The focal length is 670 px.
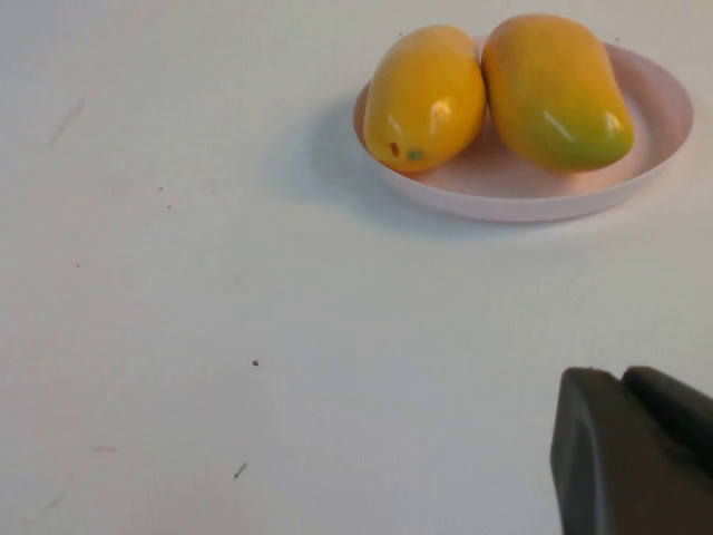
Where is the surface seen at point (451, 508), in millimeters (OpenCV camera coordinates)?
(33, 76, 227)

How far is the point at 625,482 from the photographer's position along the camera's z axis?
0.08 meters

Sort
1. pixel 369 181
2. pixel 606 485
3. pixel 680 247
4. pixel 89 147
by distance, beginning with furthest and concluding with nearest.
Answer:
pixel 89 147 → pixel 369 181 → pixel 680 247 → pixel 606 485

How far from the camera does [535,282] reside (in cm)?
30.4

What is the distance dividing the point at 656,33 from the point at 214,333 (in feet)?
1.25

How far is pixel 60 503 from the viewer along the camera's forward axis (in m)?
0.24

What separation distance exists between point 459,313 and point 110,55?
1.290 ft

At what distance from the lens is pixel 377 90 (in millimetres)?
356

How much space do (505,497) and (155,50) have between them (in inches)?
17.78

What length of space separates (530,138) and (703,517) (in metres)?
0.28

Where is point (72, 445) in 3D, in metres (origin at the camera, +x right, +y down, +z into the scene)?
(-0.107, 0.062, 0.261)

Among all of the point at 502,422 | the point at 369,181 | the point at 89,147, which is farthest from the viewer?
the point at 89,147

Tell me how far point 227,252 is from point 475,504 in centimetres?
17.8

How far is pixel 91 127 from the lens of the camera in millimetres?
452

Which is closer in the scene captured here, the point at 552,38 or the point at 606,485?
the point at 606,485

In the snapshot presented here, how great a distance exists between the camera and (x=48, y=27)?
59.6 cm

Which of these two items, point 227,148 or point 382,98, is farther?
point 227,148

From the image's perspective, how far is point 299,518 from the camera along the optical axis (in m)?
0.23

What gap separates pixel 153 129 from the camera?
1.452ft

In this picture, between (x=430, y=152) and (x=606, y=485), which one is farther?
(x=430, y=152)

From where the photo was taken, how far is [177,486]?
24.3 cm

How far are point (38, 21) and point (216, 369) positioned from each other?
47.8cm

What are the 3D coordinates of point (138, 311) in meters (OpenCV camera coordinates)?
(-0.099, 0.013, 0.314)
